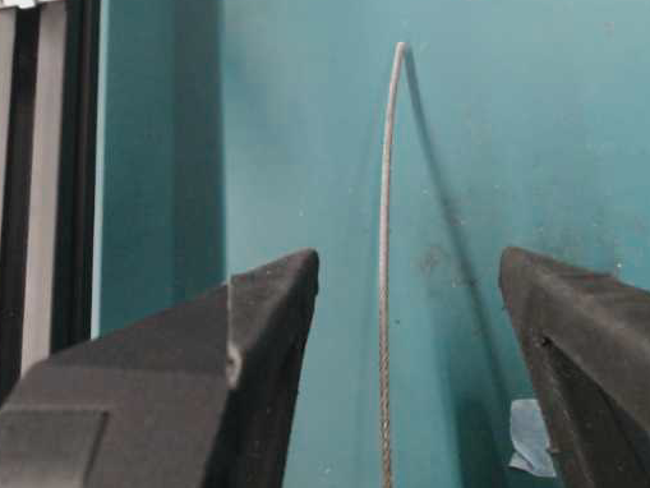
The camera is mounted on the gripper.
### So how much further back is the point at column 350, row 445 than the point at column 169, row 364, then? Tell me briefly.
It's 111 mm farther away.

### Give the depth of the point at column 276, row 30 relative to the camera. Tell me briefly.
Somewhere near 231 mm.

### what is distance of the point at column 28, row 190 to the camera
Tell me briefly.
193 mm or so.

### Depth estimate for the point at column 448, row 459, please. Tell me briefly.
Approximately 193 mm.

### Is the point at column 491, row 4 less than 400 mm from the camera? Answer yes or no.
Yes

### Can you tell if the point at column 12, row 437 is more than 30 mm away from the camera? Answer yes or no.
Yes

